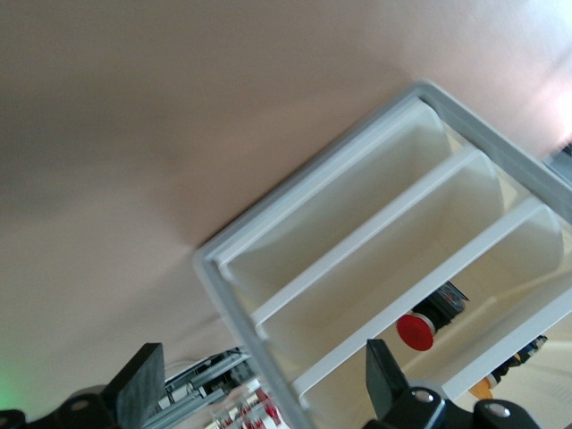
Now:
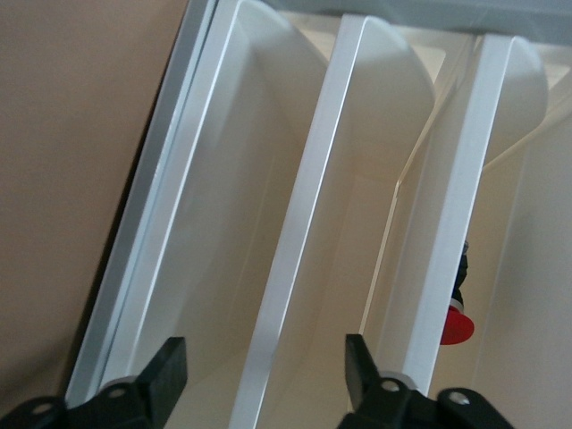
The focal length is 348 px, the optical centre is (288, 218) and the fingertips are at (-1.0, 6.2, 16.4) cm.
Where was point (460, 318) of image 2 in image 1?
[427, 333]
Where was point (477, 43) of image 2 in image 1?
[527, 196]
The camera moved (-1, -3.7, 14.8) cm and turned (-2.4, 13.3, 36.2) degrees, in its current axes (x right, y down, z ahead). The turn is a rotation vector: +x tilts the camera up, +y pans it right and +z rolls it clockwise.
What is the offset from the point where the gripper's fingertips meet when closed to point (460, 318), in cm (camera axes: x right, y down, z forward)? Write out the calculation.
Same point in image 1: (427, 333)
Lens distortion: small
Corrected for the turn = (427, 333) rotated by (2.4, -13.3, -36.2) degrees = (376, 238)
Disparity in x = 376 - 460 = -84 px
Pixels from centre = 376 - 288 = 88 px
Depth = (focal length × move right - pixels from centre × move ahead) / disparity = (348 × (-1) - 88 × 14.8) / (-84) = (-348 - 1302.4) / (-84) = -1650.4 / (-84) = 19.6 cm
Right of the camera = (x - centre x) × depth / focal length = (460 - 288) × 19.6 / 348 = 9.7 cm
Down from the camera = (y - centre y) × depth / focal length = (318 - 218) × 19.6 / 348 = 5.6 cm
From the fingertips = (right, down, depth) - fingertips = (9.7, 5.6, 19.6) - (-1.0, 6.2, 16.4) = (10.7, -0.6, 3.2) cm
Between the fingers? no
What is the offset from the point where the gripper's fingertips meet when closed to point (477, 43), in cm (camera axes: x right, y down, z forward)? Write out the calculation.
Same point in image 1: (527, 196)
Lens distortion: small
Corrected for the turn = (527, 196) rotated by (2.4, -13.3, -36.2) degrees = (374, 84)
Disparity in x = 374 - 477 = -103 px
Pixels from centre = 374 - 288 = 86 px
Depth = (focal length × move right - pixels from centre × move ahead) / disparity = (348 × (-1) - 86 × 14.8) / (-103) = (-348 - 1272.8) / (-103) = -1620.8 / (-103) = 15.7 cm
Right of the camera = (x - centre x) × depth / focal length = (477 - 288) × 15.7 / 348 = 8.5 cm
Down from the camera = (y - centre y) × depth / focal length = (43 - 218) × 15.7 / 348 = -7.9 cm
From the fingertips = (right, down, depth) - fingertips = (8.5, -7.9, 15.7) - (-1.0, 6.2, 16.4) = (9.5, -14.1, -0.7) cm
Between the fingers? no
